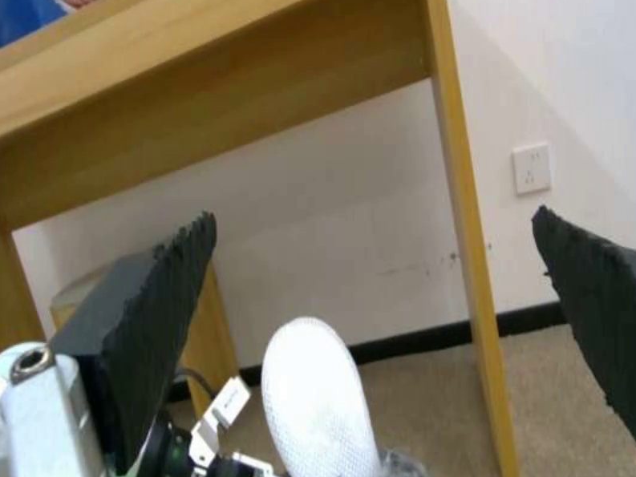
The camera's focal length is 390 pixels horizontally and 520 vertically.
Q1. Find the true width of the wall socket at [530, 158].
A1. 9.0 cm

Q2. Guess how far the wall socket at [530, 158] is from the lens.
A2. 101.8 cm

